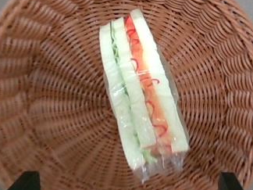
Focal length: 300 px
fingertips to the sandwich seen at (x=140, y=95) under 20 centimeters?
yes
